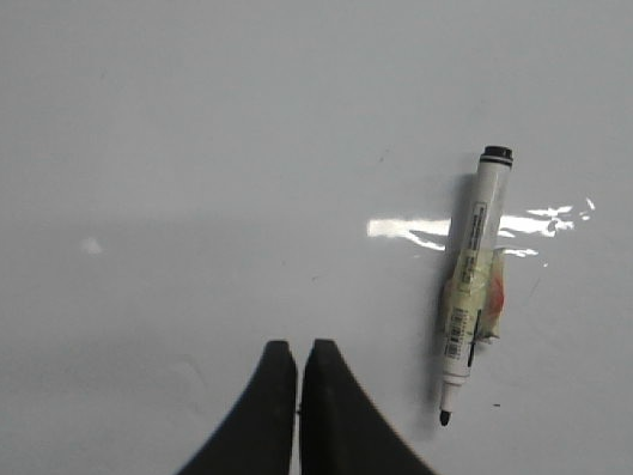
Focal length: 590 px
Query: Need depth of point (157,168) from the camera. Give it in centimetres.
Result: 31.0 cm
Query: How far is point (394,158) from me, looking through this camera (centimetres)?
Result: 31.0 cm
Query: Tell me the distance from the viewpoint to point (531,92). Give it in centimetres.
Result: 31.4 cm
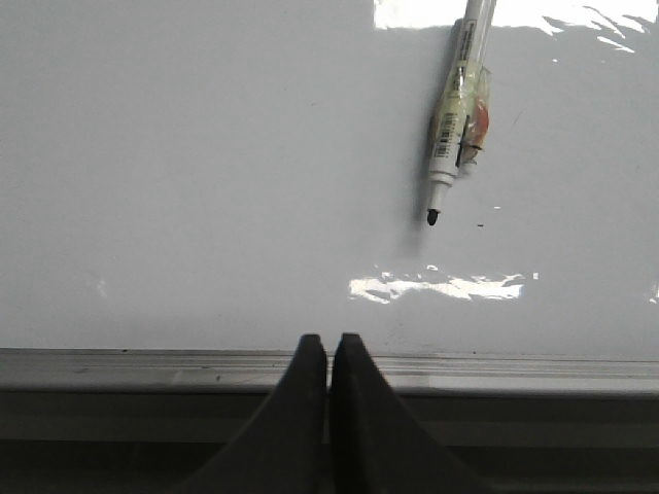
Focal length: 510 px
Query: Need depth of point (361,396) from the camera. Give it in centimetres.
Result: 8.6 cm
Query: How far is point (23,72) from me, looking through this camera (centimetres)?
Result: 27.3 cm
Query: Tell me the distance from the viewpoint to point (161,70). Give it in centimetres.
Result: 27.8 cm
